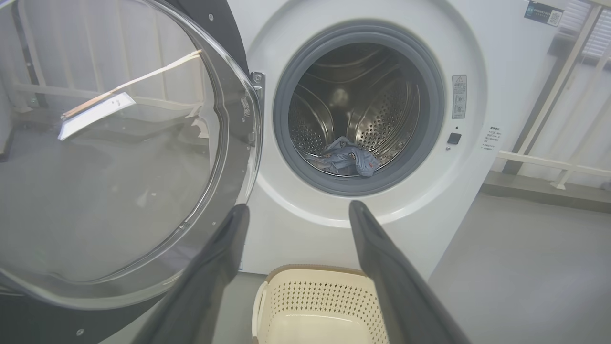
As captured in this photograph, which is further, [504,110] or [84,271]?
[504,110]

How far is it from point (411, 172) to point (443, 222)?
154mm

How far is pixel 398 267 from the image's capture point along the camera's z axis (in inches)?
2.66

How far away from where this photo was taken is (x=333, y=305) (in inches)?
23.07

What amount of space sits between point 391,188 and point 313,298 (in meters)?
0.329

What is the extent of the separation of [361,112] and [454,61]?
388 millimetres

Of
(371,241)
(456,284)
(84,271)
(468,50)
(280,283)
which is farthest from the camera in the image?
(456,284)

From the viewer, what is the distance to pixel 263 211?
1.780 feet

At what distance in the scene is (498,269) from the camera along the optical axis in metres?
0.832

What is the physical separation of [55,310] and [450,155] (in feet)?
2.086

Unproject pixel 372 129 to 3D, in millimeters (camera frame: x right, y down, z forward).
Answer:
(223, -191, 800)

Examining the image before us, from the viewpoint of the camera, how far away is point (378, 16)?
1.245ft

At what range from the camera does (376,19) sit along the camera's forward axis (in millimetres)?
382

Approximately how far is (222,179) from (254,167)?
0.072 metres

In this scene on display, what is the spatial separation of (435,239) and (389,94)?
1.537 ft

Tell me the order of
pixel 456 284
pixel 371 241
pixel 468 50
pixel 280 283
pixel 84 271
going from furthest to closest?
1. pixel 456 284
2. pixel 280 283
3. pixel 468 50
4. pixel 84 271
5. pixel 371 241

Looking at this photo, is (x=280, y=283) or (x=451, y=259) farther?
(x=451, y=259)

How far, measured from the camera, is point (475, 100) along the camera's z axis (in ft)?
1.423

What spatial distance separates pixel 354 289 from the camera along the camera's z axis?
1.854ft

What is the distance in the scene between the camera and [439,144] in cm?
47.9

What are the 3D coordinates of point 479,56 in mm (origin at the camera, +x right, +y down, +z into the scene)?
(298, -223, 390)

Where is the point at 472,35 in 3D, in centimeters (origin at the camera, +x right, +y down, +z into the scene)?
(27.6, -25.1, 37.5)

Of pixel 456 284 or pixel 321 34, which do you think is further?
pixel 456 284
